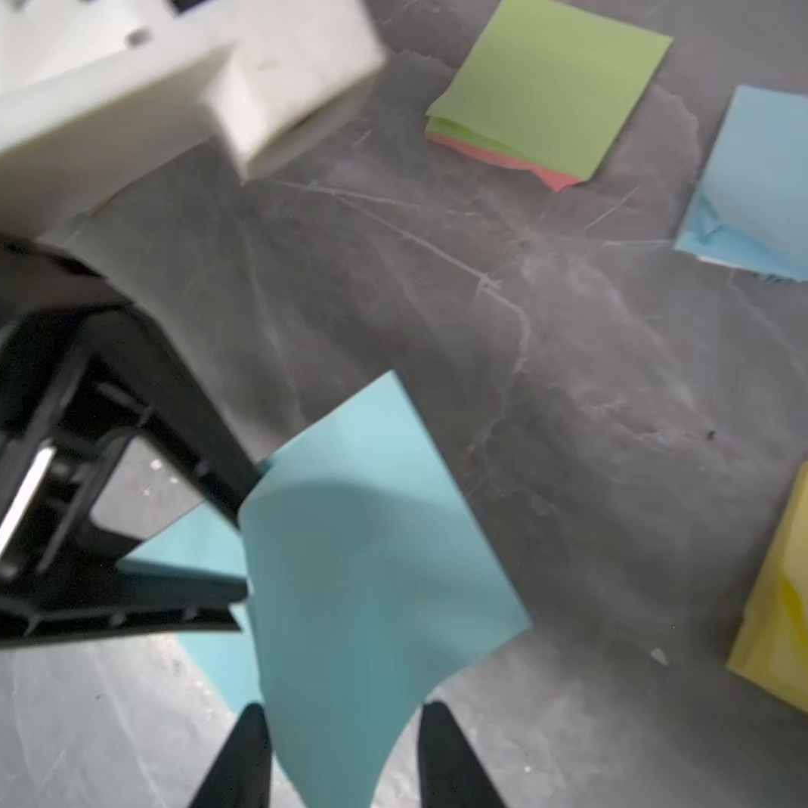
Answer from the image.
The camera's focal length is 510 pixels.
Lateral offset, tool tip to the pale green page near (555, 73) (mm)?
Roughly 95 millimeters right.
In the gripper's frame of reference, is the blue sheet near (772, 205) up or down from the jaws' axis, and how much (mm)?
It's 77 millimeters up.
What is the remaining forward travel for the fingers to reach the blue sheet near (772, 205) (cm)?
14.2 centimeters.
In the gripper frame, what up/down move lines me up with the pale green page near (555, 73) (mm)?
You'd move 122 millimeters up.
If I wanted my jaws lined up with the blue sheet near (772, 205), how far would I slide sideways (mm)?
Estimate: 161 millimeters right.
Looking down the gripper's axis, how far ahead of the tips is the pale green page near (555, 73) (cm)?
That'd be 20.0 centimeters.
